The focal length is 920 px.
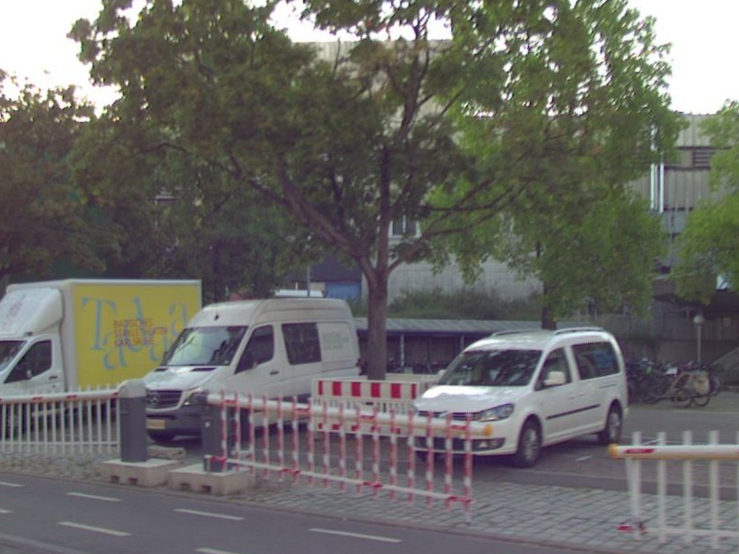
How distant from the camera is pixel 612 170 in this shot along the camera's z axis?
584 inches

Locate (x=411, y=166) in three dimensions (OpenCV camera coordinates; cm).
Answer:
(61, -165, 1477)

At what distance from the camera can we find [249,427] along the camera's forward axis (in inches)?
426

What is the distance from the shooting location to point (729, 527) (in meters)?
8.83

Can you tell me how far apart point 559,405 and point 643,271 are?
54.1 feet

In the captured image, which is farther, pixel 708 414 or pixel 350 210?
pixel 708 414

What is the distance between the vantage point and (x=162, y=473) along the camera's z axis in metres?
11.9

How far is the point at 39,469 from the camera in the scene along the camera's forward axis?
14.0 m

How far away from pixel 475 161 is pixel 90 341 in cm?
976

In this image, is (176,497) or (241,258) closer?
(176,497)

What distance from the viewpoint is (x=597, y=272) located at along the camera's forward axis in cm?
2850

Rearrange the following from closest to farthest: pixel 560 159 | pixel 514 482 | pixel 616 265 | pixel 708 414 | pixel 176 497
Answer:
pixel 176 497, pixel 514 482, pixel 560 159, pixel 708 414, pixel 616 265

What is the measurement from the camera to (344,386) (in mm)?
16008

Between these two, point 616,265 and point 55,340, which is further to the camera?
point 616,265

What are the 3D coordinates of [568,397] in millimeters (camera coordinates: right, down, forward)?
(2874, 1721, 13748)

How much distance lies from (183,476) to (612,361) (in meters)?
7.53

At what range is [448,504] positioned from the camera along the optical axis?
931 cm

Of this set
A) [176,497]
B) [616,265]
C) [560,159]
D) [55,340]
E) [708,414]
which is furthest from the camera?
[616,265]

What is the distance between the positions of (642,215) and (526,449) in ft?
59.8

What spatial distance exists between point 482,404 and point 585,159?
6.02 m

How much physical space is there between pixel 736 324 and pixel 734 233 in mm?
25773

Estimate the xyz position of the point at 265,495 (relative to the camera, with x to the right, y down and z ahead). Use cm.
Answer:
(-129, 263, 1120)

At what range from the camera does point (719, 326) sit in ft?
170
